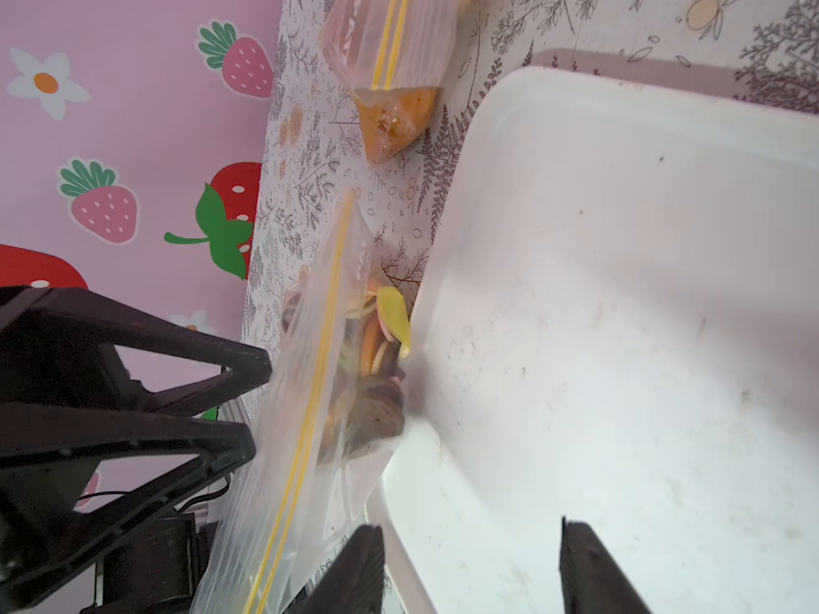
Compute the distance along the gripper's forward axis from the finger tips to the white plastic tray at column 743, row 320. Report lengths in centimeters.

5.0 centimeters

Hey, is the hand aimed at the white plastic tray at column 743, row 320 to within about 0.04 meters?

no

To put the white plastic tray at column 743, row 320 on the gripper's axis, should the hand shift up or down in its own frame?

up

